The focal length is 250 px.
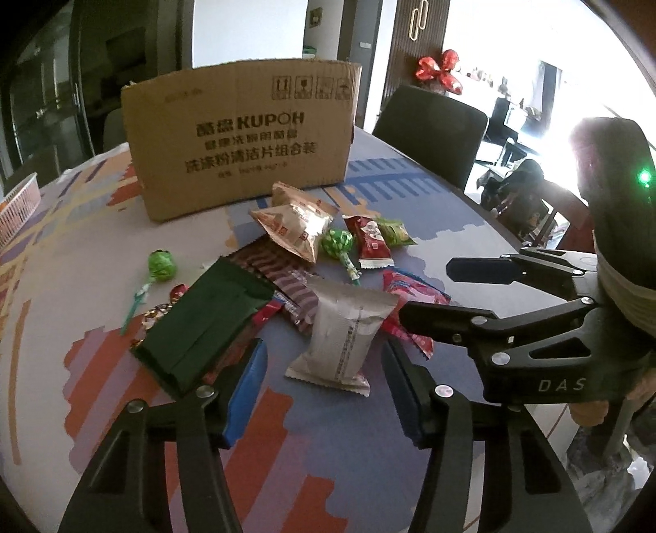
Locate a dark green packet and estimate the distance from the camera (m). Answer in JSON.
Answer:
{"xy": [204, 320], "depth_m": 0.131}

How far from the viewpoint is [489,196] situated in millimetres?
513

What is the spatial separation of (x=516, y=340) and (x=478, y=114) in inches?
29.34

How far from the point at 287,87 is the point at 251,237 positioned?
143 mm

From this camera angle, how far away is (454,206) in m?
0.297

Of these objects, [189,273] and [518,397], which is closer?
[518,397]

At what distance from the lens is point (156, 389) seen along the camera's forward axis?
12.1 cm

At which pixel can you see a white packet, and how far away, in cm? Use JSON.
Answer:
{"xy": [344, 335], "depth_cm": 12.4}

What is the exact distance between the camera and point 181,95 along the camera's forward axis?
14.0 cm

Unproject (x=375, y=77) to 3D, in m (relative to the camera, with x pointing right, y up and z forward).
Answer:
(0.515, 2.079, 1.949)

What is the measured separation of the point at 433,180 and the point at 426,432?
375mm

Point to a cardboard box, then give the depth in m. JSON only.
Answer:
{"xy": [242, 135], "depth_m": 0.196}

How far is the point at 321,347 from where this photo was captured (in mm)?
127

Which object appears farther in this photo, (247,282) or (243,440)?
(247,282)

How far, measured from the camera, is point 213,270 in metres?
0.154

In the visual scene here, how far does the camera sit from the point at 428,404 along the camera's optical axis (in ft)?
0.226

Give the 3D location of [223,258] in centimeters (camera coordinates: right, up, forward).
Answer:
(-6.9, 1.4, 16.2)

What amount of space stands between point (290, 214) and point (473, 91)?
351.8 centimetres

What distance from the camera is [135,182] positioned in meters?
0.288

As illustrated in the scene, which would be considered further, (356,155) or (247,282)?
(356,155)
